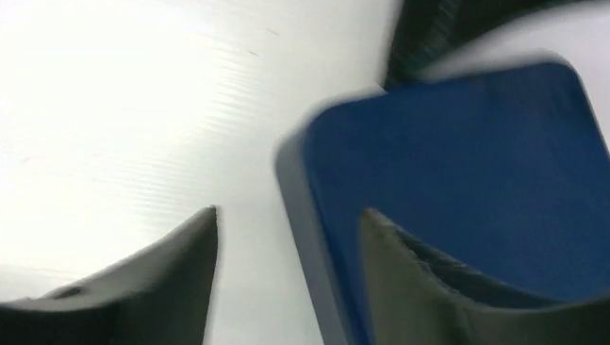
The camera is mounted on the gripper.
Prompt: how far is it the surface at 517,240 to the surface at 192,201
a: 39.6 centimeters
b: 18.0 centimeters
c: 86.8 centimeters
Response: b

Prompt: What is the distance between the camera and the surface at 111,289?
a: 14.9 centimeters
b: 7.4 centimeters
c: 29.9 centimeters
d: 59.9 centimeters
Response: b

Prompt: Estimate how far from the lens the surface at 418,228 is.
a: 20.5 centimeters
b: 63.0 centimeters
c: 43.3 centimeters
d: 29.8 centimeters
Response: a

